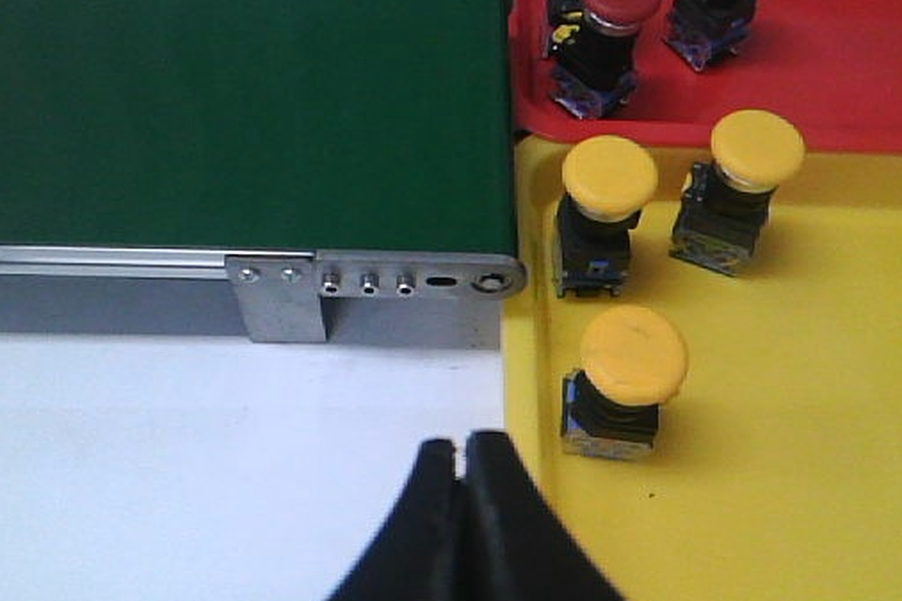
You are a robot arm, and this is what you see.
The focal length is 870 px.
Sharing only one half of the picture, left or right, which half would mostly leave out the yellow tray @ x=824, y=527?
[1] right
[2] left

2

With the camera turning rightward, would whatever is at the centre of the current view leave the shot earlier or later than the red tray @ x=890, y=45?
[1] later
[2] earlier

2

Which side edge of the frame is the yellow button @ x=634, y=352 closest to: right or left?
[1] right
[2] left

1

